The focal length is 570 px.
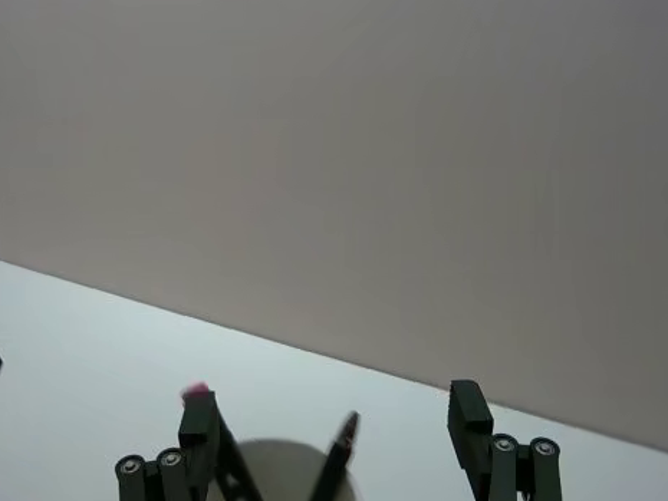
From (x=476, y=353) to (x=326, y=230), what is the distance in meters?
0.17

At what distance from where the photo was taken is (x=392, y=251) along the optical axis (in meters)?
0.49

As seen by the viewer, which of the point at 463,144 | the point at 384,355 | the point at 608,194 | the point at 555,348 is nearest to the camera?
the point at 608,194

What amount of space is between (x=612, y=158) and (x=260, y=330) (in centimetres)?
37.0

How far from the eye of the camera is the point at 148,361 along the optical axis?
21.83 inches

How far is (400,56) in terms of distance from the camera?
1.404ft

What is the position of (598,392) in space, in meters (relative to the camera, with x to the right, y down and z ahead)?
(0.212, 0.114, 0.460)

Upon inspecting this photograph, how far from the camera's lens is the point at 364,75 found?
44.5cm

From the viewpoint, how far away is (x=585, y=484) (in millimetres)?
424

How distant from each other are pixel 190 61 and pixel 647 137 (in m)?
0.38

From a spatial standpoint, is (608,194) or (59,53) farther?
(59,53)

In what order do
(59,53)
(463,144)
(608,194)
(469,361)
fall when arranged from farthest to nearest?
(59,53), (469,361), (463,144), (608,194)

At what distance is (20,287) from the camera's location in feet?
2.25

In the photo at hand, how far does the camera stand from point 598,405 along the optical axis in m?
0.46

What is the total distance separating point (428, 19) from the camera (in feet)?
1.34

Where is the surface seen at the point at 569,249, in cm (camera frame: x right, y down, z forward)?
(17.6, -0.1, 42.7)

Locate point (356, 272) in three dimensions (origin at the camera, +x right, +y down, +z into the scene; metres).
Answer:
(0.021, 0.019, 0.518)

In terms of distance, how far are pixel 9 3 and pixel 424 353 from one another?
0.56 m

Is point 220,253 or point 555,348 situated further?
point 220,253

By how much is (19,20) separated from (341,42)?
0.38m

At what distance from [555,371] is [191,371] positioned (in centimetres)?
32.7

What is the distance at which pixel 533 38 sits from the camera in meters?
0.38

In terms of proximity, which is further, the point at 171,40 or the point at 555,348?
the point at 171,40
